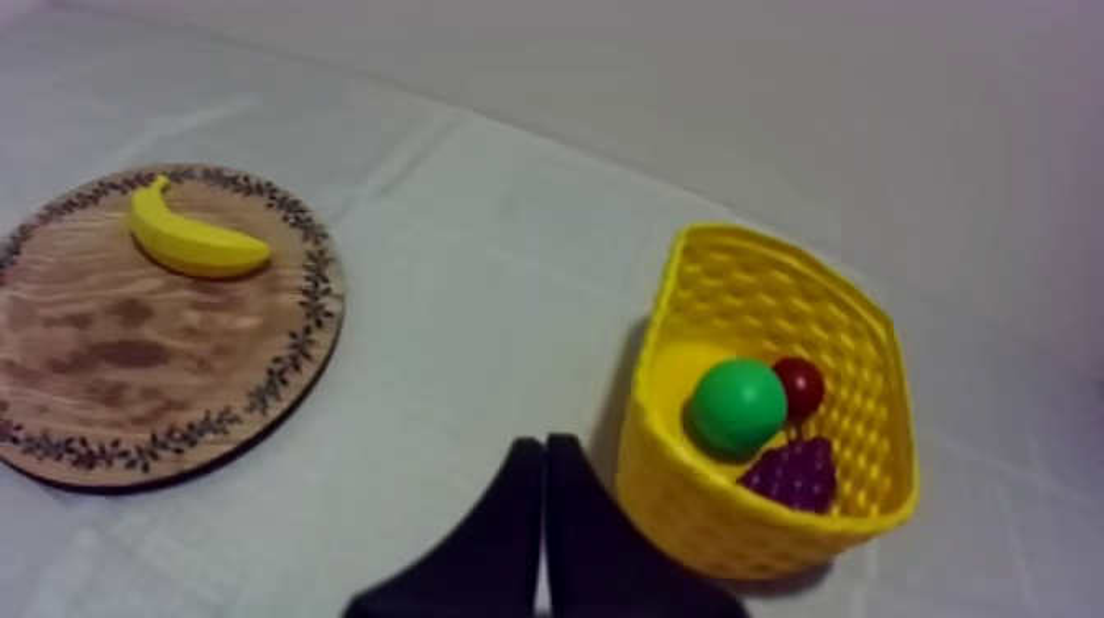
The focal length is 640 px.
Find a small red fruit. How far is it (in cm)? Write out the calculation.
Position in the image: (799, 387)
Opposite edges: (793, 356), (809, 417)
Span in pixels = √((809 − 793)² + (417 − 356)²) = 63 px
Actual span ≈ 4.5 cm
Distance = focal length × actual span / span in pixels = 640 × 4.5 / 63 = 45.7 cm
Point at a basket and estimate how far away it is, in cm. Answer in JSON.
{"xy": [690, 495], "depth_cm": 29.1}
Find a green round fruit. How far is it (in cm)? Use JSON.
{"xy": [738, 405], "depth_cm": 39.4}
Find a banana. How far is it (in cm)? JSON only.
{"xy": [194, 240], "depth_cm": 37.8}
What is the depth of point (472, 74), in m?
0.635
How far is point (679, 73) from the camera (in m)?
0.592
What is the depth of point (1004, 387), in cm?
57.6
